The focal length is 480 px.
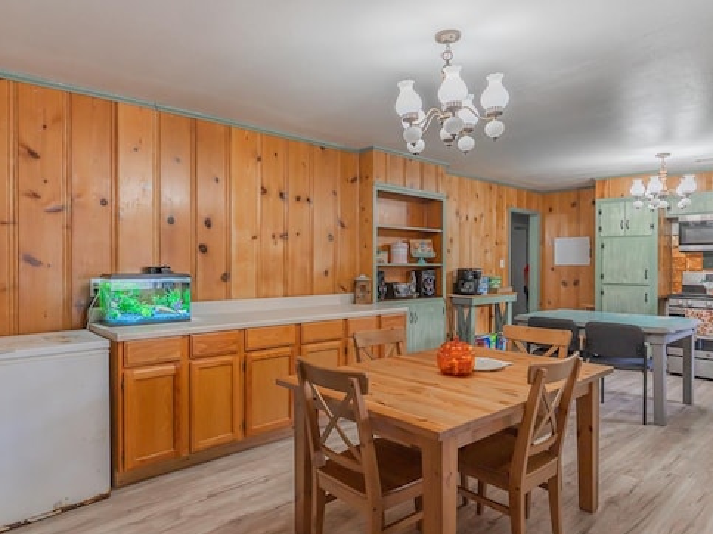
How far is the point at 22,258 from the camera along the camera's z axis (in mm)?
2820

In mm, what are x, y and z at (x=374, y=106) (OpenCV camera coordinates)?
(120, -1121, 3434)

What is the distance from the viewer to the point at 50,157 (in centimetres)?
293

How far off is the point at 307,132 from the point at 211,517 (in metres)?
2.94

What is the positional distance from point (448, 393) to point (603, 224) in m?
5.06

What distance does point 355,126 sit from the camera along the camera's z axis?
12.8 ft

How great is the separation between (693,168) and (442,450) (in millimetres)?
5499

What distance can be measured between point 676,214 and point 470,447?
498cm

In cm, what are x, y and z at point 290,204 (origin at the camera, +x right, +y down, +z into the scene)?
(-58, -54, 417)

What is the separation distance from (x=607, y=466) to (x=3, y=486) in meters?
3.37

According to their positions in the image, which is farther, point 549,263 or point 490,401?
point 549,263

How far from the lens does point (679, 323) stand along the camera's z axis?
4.14 metres

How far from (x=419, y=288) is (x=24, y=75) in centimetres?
377

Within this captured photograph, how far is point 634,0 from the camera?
6.92 feet

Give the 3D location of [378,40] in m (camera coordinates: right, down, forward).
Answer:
(0.11, -1.12, 2.42)

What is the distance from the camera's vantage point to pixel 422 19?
2.22 meters

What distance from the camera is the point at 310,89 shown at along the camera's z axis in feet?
10.1

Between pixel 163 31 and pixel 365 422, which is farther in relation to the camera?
pixel 163 31

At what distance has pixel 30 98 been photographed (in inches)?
112

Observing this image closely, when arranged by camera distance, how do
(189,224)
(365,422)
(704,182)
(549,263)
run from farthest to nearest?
(549,263) > (704,182) > (189,224) > (365,422)

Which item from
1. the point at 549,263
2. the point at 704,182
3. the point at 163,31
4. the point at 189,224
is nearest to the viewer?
the point at 163,31

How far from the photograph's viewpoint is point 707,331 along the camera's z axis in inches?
204

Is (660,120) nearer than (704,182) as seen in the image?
Yes
